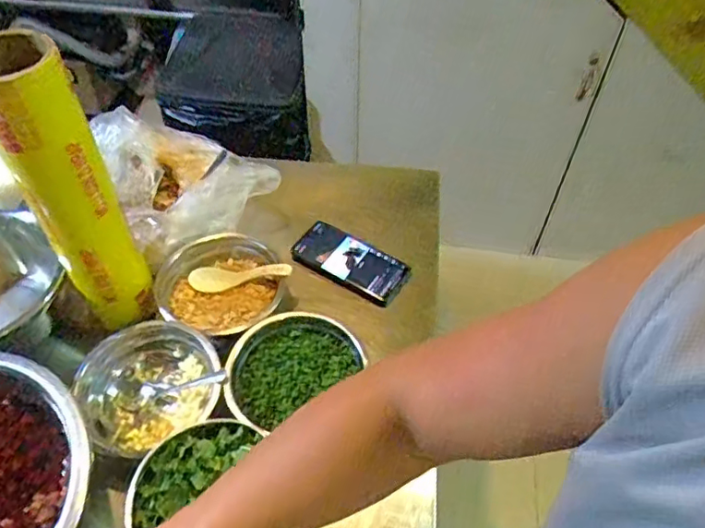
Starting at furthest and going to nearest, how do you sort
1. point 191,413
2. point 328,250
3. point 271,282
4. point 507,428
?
point 328,250, point 271,282, point 191,413, point 507,428

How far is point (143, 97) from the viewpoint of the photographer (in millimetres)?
2501

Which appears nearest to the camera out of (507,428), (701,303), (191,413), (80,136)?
(701,303)

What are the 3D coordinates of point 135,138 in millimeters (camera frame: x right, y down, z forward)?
(-324, -188, 869)

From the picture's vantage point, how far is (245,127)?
1765 millimetres

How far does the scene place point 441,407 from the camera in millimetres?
391

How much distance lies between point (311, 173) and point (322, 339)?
1.216 feet

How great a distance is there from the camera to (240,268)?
81.2cm

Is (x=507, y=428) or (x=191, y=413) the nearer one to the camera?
(x=507, y=428)

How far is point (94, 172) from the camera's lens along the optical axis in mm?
601

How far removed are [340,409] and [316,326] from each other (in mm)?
307

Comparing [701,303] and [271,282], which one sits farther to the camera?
[271,282]

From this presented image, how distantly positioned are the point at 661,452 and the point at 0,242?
30.34 inches

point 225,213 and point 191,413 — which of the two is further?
point 225,213

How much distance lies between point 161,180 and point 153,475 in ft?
1.572

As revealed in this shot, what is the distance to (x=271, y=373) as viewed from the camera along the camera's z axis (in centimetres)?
67.7

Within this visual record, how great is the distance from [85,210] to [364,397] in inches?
15.10

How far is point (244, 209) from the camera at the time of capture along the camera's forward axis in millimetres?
861

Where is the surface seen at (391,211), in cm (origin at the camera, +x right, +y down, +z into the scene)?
(6.2, -8.3, 92.2)

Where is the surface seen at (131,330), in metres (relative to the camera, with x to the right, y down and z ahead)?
(-0.260, 0.078, 0.684)

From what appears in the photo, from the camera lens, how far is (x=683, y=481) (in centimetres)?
22.7

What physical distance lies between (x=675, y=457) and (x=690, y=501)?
1.6 cm

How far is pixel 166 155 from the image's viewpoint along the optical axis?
89.9 cm
